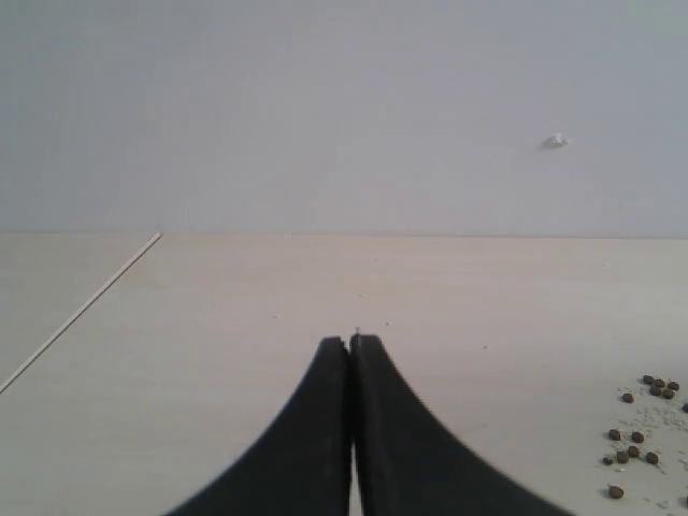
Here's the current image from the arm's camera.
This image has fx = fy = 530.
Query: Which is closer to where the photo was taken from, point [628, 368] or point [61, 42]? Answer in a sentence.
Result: Comparing how far point [628, 368] and point [61, 42] are from the camera, the nearer is point [628, 368].
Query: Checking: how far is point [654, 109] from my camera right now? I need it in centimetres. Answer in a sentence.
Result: From where the picture was taken, point [654, 109] is about 58.4 centimetres away.
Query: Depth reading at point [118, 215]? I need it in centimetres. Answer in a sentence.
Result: Point [118, 215] sits 76.1 centimetres from the camera.
